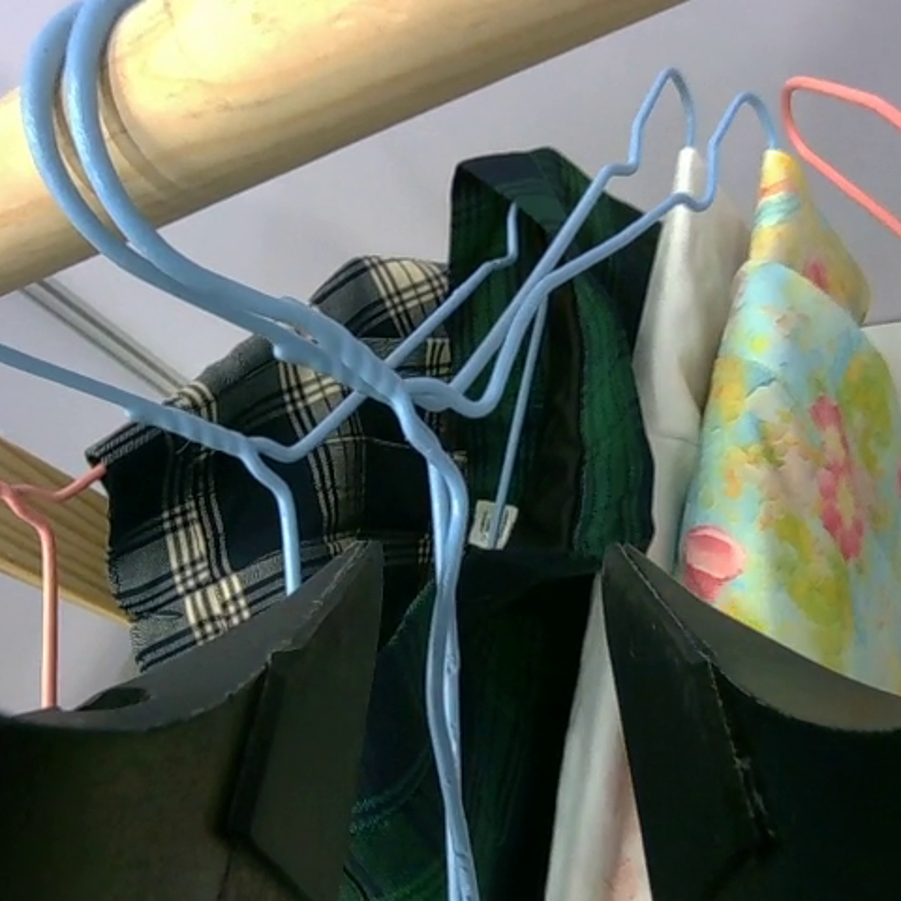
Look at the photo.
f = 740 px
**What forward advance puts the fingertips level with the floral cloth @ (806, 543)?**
~6.3 centimetres

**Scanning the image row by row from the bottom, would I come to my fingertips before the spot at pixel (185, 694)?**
no

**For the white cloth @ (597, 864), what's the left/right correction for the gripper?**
right by 3.2 centimetres

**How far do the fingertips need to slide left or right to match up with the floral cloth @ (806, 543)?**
right by 11.1 centimetres

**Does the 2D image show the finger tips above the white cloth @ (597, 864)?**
yes

